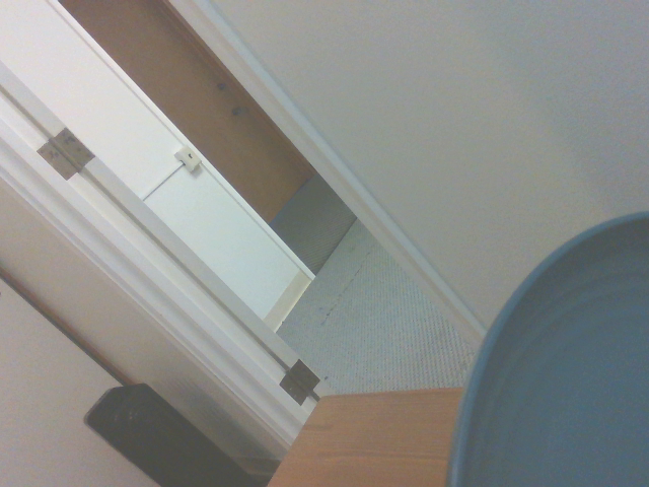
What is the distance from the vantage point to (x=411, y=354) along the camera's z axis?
2.011 meters

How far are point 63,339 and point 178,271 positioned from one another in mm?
557

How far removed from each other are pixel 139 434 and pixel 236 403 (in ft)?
0.948

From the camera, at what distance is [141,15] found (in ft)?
13.561

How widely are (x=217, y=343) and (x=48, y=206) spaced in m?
0.540

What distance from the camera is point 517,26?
61.8cm

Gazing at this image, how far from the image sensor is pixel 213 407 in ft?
5.894

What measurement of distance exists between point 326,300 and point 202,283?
124.5cm

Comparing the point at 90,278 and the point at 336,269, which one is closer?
the point at 90,278

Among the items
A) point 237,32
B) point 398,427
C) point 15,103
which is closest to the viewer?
point 398,427

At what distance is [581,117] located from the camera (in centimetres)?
64.5

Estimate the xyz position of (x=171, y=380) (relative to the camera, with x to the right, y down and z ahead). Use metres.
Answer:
(-0.444, 0.386, 1.828)

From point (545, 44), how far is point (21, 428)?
1766mm

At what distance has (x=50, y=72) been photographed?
2685 mm

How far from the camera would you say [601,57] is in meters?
0.594

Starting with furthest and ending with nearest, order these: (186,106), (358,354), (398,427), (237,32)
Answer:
(186,106), (358,354), (237,32), (398,427)

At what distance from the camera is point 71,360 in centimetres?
194.0

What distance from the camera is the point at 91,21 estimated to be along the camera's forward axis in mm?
3831

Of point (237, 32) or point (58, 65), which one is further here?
point (58, 65)

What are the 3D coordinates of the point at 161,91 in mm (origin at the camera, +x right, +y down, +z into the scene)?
(-1039, -1037, 4014)

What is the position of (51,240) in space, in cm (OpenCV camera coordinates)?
(-68.1, -2.5, 156.0)

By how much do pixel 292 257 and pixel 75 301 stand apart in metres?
1.549

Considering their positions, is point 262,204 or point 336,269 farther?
point 262,204
